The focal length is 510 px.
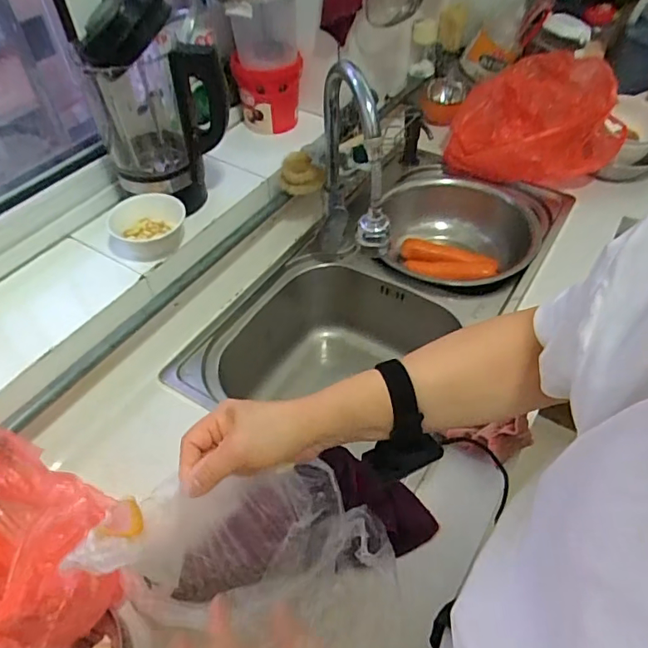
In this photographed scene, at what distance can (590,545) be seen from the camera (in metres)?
0.261

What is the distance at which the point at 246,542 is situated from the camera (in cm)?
47.2

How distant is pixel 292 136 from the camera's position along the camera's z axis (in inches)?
40.06

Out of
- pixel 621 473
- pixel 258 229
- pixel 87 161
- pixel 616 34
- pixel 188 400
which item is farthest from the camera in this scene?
pixel 616 34

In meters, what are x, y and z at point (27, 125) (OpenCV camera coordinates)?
(-0.507, -0.338, 0.867)

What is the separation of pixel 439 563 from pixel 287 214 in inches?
24.88

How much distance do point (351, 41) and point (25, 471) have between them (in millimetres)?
880

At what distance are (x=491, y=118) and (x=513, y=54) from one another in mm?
283

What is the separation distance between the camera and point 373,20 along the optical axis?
93.2 centimetres

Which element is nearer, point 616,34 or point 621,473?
point 621,473

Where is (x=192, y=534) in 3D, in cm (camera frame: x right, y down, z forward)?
(-12.8, 20.5, 49.5)

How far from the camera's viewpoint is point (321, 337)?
3.240 ft

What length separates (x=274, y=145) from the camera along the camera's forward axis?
1011mm

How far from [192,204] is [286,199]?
162 mm

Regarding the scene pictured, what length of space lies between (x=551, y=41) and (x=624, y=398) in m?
1.057

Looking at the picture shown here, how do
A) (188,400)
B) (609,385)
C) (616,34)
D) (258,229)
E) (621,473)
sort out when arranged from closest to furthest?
(621,473) < (609,385) < (188,400) < (258,229) < (616,34)

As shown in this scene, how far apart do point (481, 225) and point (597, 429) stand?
76.7cm

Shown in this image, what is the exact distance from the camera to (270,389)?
3.297 feet

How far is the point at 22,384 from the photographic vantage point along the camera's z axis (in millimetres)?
657

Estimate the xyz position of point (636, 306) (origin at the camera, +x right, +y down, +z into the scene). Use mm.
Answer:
(184, -11, 299)

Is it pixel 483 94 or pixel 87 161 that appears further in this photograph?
pixel 483 94

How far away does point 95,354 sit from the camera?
2.219 feet
